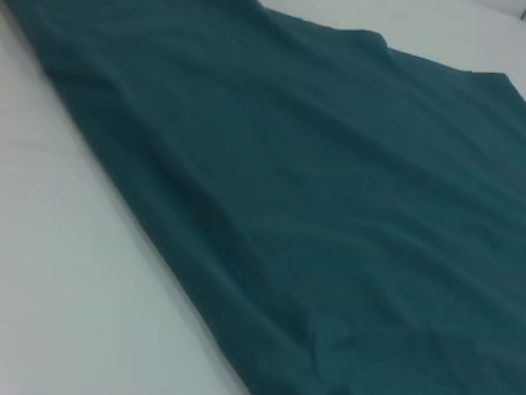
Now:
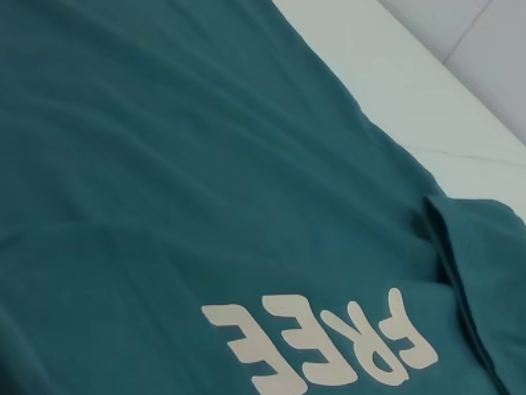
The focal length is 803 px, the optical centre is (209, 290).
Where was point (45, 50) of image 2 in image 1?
[354, 173]
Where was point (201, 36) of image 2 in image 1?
[481, 156]
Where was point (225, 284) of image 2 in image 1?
out of view
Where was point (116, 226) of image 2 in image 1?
[436, 331]
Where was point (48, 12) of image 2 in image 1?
[352, 139]
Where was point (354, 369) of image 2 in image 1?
out of view
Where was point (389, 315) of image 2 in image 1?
out of view
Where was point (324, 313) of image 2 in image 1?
out of view
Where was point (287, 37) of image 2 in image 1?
out of view
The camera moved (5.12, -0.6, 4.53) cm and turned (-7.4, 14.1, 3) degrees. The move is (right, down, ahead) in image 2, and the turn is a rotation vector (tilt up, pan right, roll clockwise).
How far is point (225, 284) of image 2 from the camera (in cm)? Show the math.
Same point in image 1: out of view, so can't triangulate
Estimated depth ≈ 37.3 cm
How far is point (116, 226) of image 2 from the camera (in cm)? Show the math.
Same point in image 1: (436, 331)
Lens distortion: small
Corrected for the turn = (436, 331) rotated by (7.4, -14.1, -3) degrees = (232, 221)
Shift in x = 232 − 116 = 116 px
Pixels from centre = 232 − 209 = 23 px
Depth = (focal length × move right − pixels from centre × move ahead) / shift = (803 × 5.12 − 23 × 4.53) / 116 = (4111.36 − 104.19) / 116 = 4007.17 / 116 = 34.5 cm
